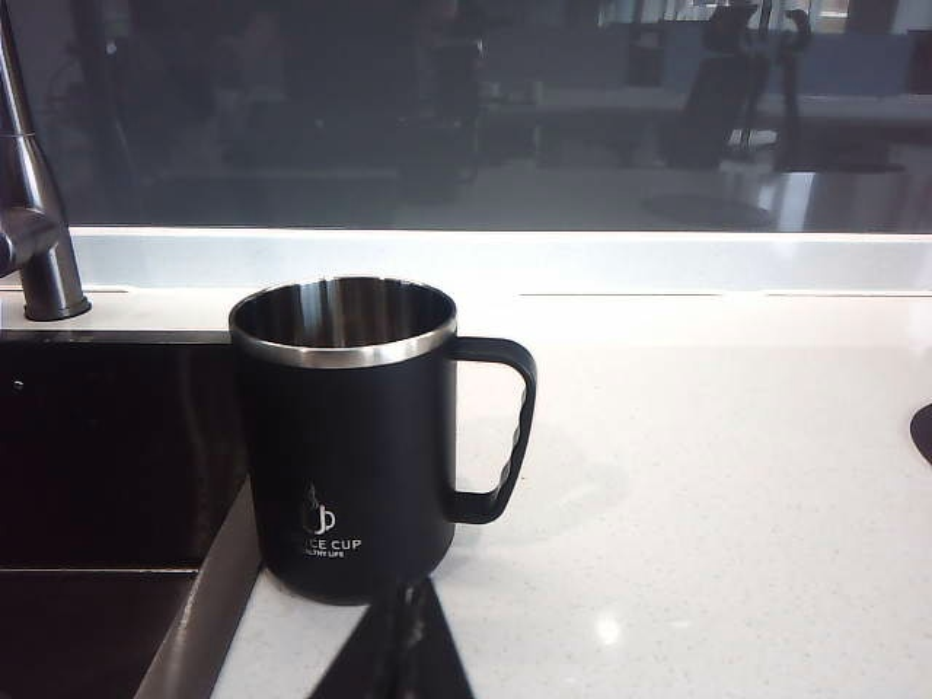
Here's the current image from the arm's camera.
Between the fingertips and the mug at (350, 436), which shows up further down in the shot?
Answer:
the fingertips
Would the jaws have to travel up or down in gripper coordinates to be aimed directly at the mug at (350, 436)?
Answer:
down
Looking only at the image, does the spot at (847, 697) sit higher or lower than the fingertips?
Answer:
lower
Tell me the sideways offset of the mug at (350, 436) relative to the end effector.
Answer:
3.5 centimetres to the left
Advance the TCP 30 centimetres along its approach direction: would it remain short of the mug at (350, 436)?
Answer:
no
